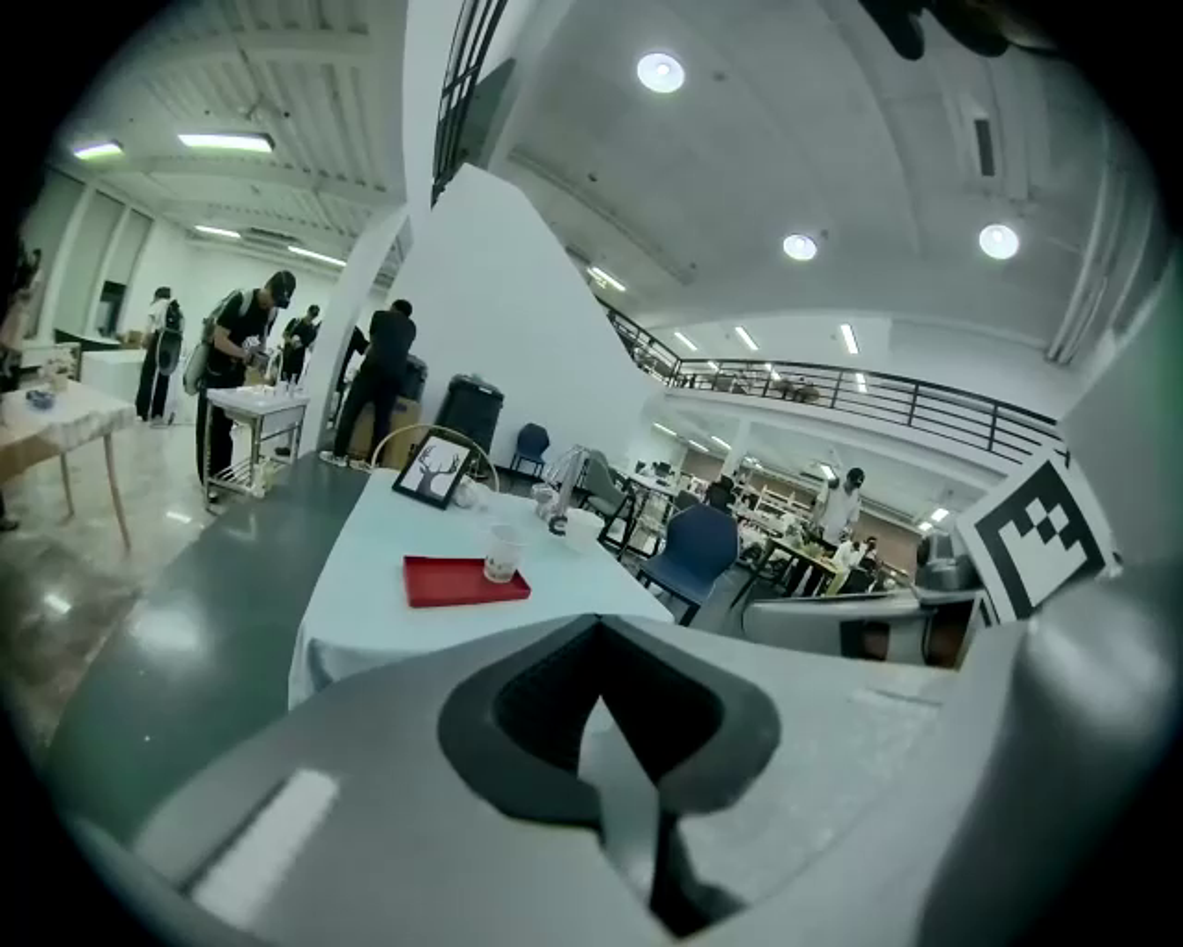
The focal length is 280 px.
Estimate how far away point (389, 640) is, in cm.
25.6
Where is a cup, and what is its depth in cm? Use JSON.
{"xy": [507, 548], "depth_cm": 44.3}
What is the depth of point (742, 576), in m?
3.346
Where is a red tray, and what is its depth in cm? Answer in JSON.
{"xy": [433, 583], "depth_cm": 38.3}
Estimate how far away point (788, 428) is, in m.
3.884
